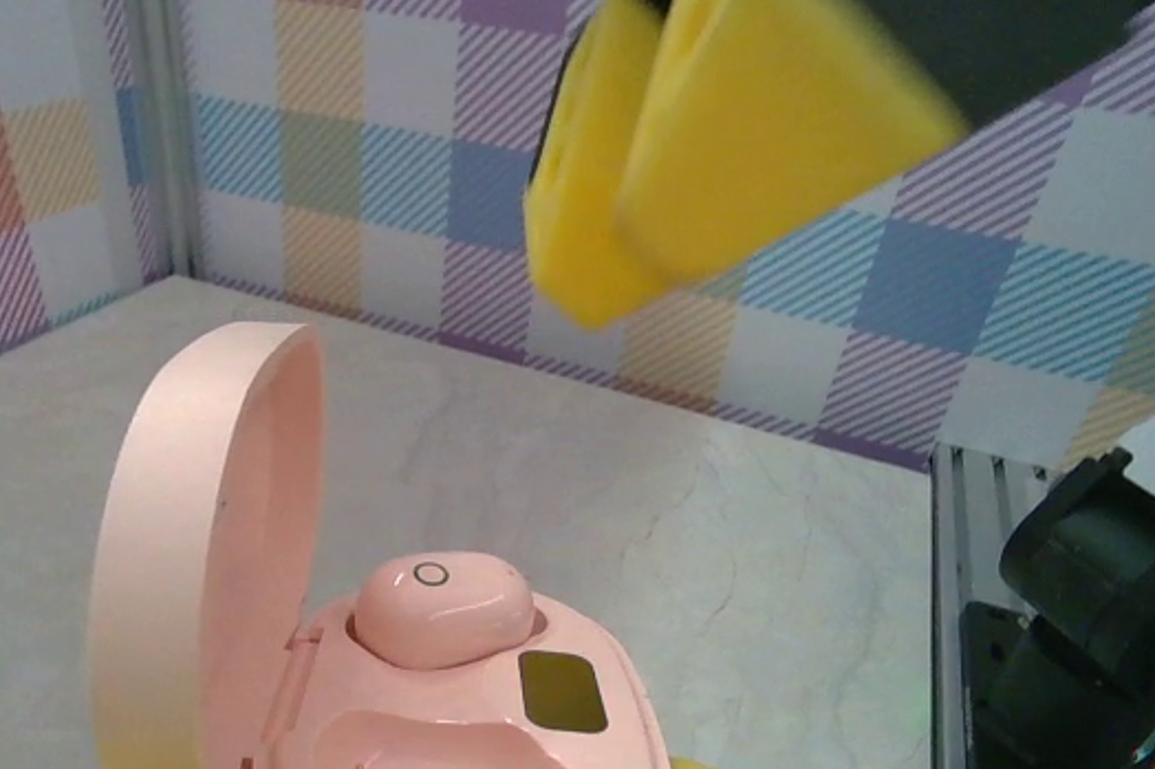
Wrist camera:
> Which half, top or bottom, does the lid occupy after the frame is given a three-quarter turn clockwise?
bottom
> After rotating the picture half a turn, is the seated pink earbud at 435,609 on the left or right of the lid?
left
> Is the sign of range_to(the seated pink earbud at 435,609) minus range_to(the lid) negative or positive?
positive
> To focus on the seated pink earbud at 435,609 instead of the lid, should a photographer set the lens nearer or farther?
farther
